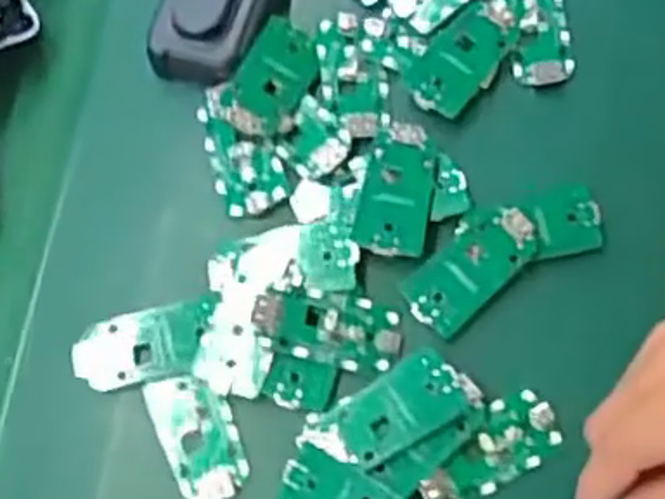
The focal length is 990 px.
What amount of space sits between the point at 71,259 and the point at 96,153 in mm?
56

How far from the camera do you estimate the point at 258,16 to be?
47.4cm

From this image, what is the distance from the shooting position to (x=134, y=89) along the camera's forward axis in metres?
0.51

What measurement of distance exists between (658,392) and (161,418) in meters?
0.21

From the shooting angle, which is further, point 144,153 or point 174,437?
point 144,153

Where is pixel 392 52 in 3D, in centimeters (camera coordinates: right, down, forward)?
(2.9, -9.3, 47.0)

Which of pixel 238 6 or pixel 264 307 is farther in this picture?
pixel 238 6

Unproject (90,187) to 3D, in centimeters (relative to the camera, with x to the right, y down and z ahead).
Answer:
(-11.5, -2.9, 49.9)

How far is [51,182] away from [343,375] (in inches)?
7.14

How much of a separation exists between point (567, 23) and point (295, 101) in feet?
0.45

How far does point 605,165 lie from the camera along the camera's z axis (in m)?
0.45

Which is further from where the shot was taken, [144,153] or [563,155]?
[144,153]

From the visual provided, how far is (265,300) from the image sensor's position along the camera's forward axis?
0.43m

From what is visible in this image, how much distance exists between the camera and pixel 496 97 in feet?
1.51

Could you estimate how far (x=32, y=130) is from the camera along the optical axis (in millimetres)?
509

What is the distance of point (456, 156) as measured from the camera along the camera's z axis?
44.9 centimetres

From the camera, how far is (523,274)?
43.0 centimetres

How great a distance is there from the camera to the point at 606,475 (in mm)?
356

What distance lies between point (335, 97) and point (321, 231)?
70 mm

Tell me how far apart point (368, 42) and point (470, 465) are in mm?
205

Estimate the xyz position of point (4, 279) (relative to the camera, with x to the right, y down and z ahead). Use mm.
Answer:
(-153, 15, 494)
